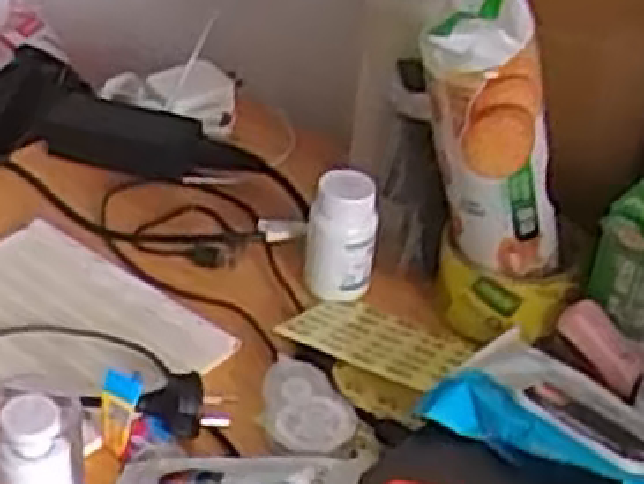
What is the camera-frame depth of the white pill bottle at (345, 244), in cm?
75.1
